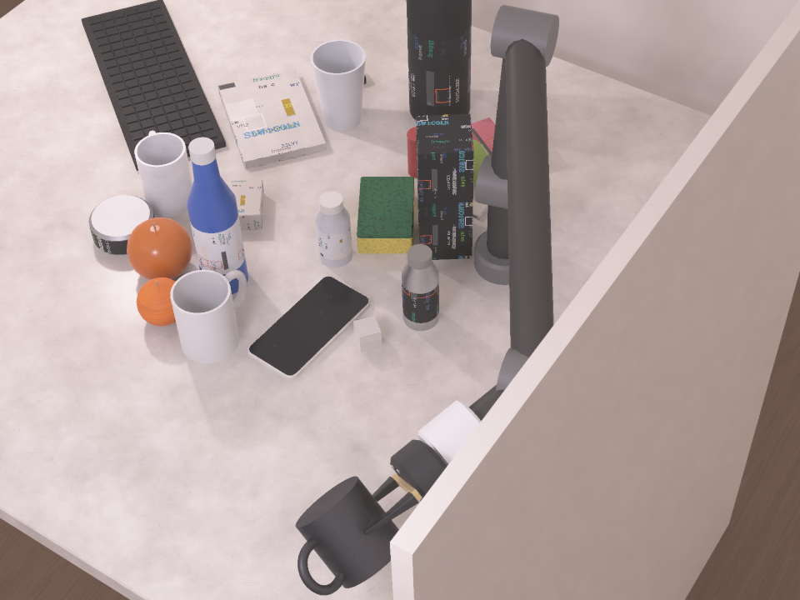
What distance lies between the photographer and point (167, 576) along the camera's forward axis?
1.509m

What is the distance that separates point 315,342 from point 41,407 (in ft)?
1.110

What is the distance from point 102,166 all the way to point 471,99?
535 mm

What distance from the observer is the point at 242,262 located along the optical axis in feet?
5.760

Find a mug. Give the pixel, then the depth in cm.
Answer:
[344, 537], 134.7 cm

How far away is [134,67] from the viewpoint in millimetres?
2059

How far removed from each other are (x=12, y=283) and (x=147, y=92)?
383 millimetres

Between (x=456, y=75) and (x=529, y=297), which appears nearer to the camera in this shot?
(x=529, y=297)

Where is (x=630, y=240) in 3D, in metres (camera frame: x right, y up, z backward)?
(0.205, 0.053, -1.237)

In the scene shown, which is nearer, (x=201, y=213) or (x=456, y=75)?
(x=201, y=213)

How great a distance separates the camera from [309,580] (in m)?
1.339

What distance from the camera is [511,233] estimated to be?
1472 millimetres

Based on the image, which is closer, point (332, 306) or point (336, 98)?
point (332, 306)

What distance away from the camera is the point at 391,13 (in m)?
2.157

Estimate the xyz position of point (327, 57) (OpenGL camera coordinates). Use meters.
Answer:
(-0.102, 0.341, -1.946)

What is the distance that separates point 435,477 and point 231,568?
29.9cm

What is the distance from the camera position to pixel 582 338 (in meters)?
1.194

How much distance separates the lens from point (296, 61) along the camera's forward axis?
6.844 feet
